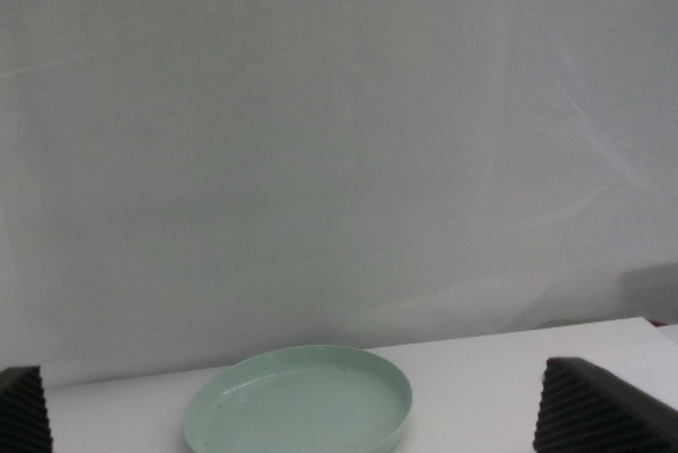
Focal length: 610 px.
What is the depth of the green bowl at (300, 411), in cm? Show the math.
Actual size ≈ 18.0 cm
Opposite edges: (184, 415), (407, 415)
Size in the image = 407 - 184 = 223 px
Depth = focal length × actual size / size in the image = 610 × 18.0 / 223 = 49.2 cm
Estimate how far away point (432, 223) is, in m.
0.603
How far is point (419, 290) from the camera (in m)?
0.624
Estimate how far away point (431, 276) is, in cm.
62.1
